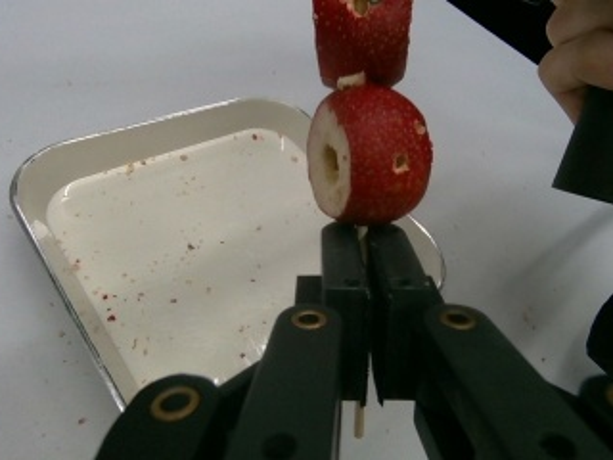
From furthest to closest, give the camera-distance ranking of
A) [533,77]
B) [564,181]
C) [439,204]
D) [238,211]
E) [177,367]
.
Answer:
[533,77] > [439,204] > [238,211] > [177,367] > [564,181]

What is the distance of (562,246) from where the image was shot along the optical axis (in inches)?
10.02

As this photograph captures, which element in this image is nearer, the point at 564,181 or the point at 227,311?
the point at 564,181

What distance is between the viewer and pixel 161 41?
11.21 inches

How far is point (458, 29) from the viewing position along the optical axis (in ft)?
1.43

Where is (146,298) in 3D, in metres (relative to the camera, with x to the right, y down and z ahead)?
(-0.063, 0.027, 0.166)

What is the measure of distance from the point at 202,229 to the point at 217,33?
0.19 meters

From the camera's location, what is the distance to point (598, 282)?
0.24 metres

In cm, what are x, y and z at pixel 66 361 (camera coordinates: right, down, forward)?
(-8.5, 4.6, 14.8)

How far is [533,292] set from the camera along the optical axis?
225 millimetres

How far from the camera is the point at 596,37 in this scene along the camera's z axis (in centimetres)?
11.7

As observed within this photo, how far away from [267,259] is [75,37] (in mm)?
199

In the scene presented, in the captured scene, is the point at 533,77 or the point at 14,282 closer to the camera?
the point at 14,282

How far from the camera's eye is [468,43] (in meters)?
0.42

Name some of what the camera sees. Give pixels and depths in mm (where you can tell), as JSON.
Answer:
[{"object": "thin wooden skewer", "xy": [357, 420]}, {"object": "tray", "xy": [73, 167], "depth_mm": 190}]

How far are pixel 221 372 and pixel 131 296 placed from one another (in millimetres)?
47

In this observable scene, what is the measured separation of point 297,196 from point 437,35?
0.29 meters

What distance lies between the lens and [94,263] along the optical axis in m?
0.17
